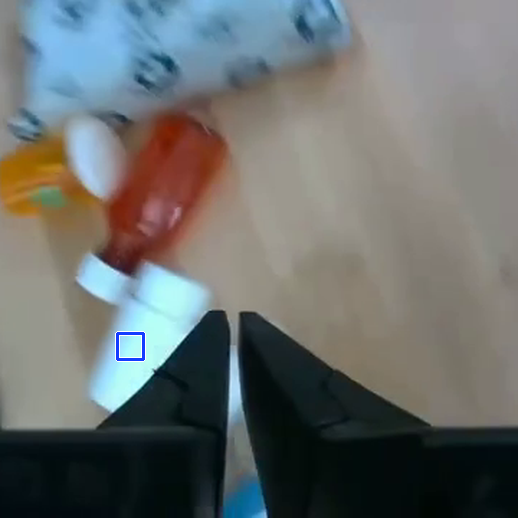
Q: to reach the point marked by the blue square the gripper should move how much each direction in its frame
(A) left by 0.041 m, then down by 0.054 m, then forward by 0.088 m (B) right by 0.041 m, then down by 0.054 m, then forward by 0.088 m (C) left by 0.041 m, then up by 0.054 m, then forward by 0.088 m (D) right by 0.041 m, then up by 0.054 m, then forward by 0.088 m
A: (A) left by 0.041 m, then down by 0.054 m, then forward by 0.088 m
